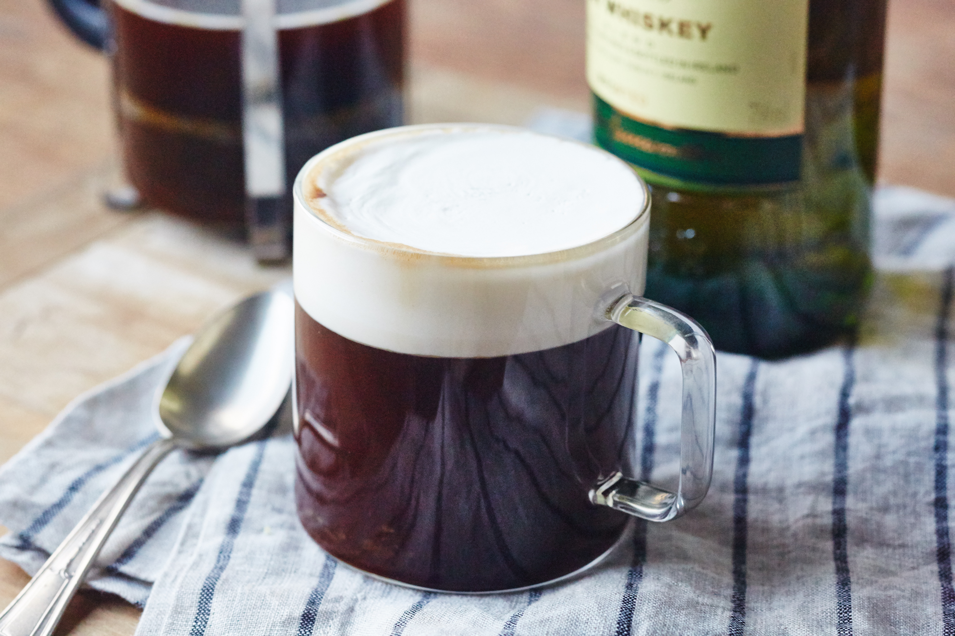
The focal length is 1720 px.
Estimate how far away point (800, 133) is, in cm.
48.8
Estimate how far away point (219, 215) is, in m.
0.58
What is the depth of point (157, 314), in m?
0.54
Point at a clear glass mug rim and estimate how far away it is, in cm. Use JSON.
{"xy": [456, 257], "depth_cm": 37.6}
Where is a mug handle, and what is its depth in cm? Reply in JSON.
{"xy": [691, 414], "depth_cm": 39.7}
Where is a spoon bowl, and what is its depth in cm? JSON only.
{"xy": [231, 375], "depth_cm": 48.7}
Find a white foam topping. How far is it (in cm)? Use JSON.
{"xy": [465, 224], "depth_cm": 39.5}
